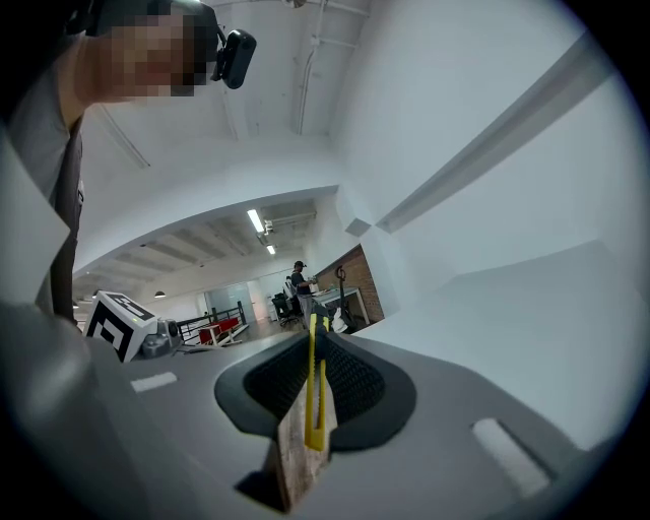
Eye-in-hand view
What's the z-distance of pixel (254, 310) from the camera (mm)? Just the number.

5655

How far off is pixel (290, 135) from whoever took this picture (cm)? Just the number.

180

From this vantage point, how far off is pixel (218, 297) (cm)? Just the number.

546

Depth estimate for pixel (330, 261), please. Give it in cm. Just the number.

374

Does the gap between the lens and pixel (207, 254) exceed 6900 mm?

Nope.

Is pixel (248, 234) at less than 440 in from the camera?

Yep.

